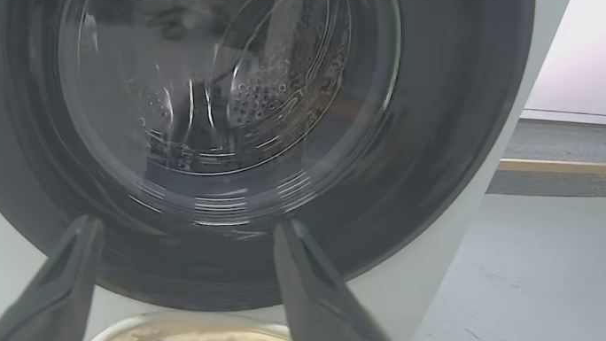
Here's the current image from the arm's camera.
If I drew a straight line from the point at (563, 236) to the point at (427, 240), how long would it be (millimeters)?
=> 908 mm
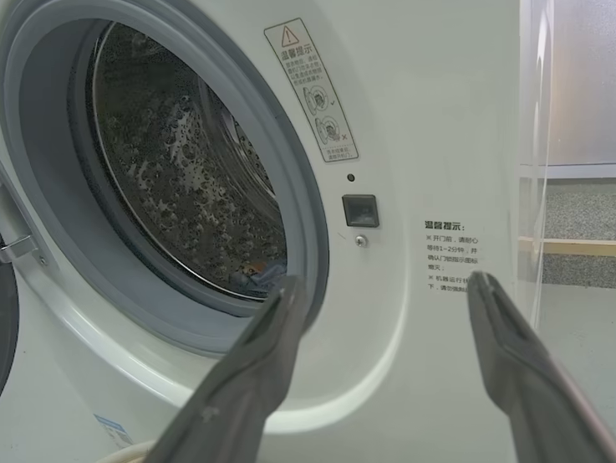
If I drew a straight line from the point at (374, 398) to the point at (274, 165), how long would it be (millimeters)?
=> 192 mm
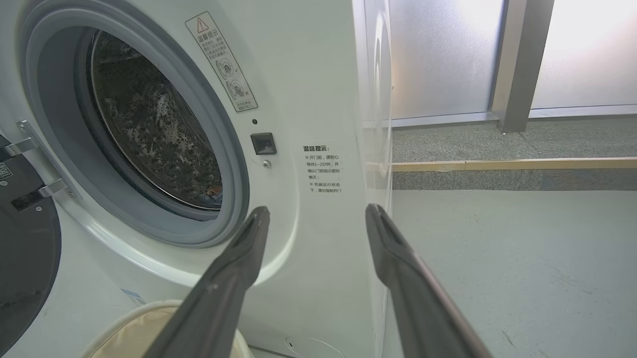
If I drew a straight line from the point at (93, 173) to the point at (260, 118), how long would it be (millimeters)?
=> 349 mm
